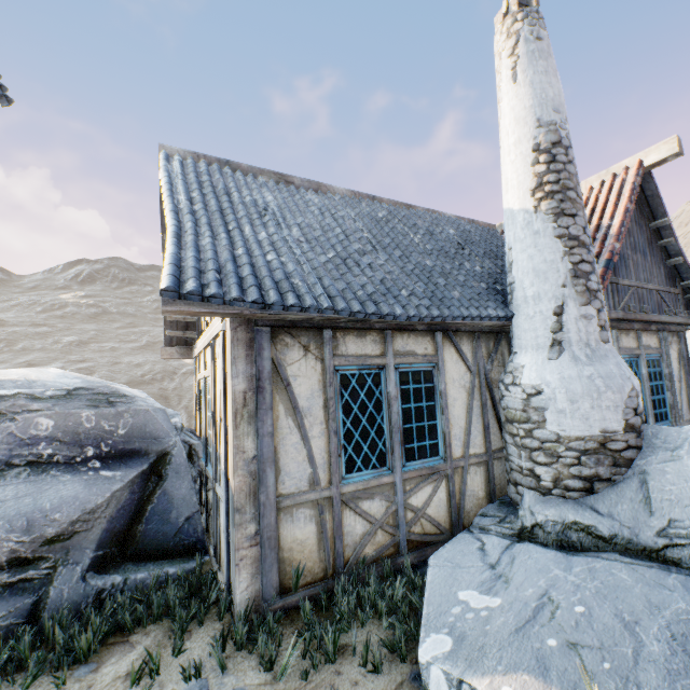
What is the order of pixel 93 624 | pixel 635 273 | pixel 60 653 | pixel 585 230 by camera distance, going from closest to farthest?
1. pixel 60 653
2. pixel 93 624
3. pixel 585 230
4. pixel 635 273

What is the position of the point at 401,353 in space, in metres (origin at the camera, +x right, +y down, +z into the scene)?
(0.75, 0.11, 4.55)

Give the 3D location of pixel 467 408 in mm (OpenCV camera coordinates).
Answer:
(1767, 910, 4980)

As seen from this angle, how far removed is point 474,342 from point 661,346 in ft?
14.5

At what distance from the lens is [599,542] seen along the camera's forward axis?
3.64 m

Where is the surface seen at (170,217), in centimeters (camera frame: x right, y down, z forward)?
(-201, -147, 398)

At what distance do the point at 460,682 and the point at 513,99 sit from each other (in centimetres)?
680

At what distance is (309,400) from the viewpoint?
12.7 ft

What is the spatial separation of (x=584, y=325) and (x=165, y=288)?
4.85 metres

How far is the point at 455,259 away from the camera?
245 inches

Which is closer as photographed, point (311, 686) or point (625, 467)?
point (311, 686)

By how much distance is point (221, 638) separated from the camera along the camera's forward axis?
3174 millimetres

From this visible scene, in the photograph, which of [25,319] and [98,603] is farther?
[25,319]

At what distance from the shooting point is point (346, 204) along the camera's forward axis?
640cm

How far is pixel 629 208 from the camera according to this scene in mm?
5758

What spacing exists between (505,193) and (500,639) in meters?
5.40

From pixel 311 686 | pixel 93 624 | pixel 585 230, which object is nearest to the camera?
pixel 311 686

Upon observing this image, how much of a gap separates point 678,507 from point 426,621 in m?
2.81

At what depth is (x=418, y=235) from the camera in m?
6.51

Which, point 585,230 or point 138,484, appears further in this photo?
point 585,230

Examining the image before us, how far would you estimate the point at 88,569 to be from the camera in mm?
3770

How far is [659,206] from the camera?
257 inches

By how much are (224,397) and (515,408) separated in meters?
3.72
